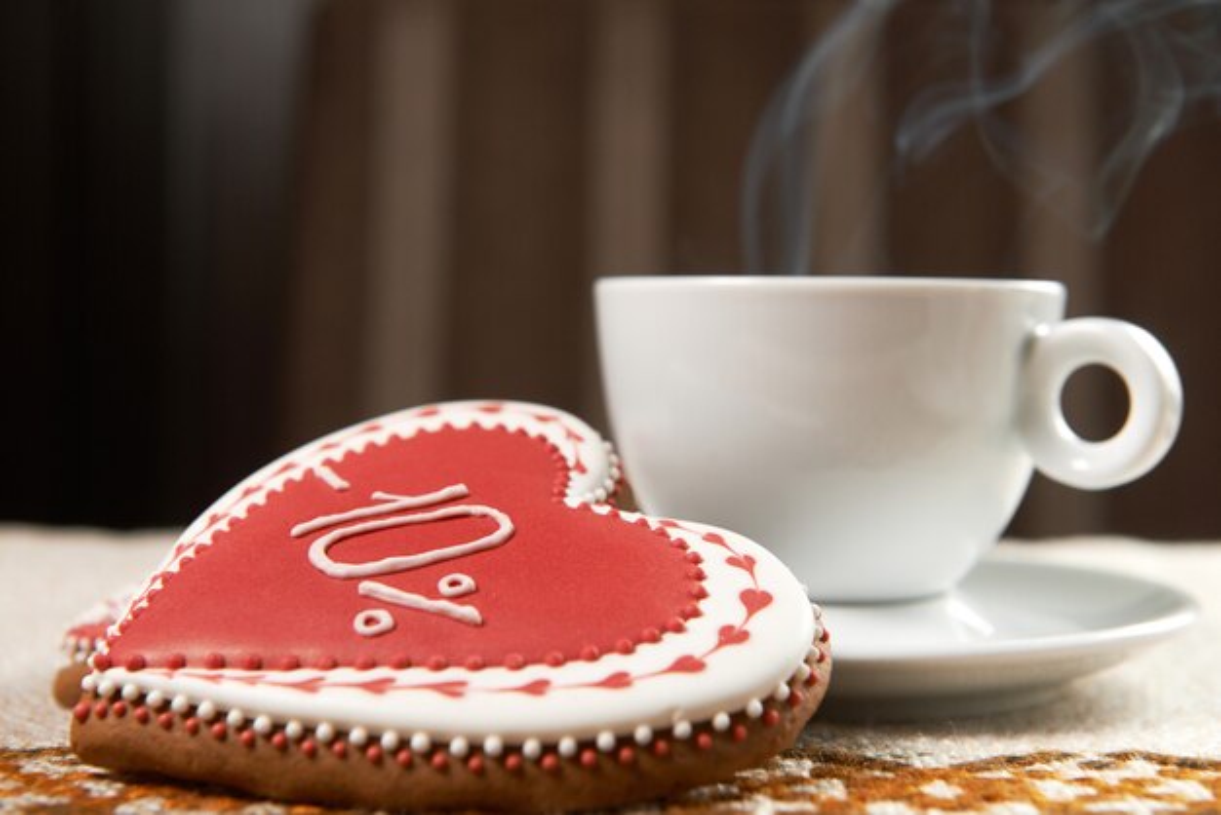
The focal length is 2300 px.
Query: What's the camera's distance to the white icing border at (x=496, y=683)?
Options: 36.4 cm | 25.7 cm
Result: 36.4 cm
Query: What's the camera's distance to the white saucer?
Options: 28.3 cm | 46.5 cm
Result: 46.5 cm
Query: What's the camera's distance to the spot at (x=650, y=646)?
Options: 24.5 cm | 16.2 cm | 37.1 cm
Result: 37.1 cm
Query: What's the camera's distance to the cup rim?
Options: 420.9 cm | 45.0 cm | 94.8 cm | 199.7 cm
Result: 45.0 cm
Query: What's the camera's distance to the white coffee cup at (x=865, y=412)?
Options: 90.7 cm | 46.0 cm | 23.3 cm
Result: 46.0 cm
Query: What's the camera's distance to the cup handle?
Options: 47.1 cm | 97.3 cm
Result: 47.1 cm
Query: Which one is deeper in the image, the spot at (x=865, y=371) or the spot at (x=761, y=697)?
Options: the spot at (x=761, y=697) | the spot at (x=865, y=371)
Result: the spot at (x=865, y=371)
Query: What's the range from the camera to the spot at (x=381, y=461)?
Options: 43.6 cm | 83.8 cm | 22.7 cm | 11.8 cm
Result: 43.6 cm
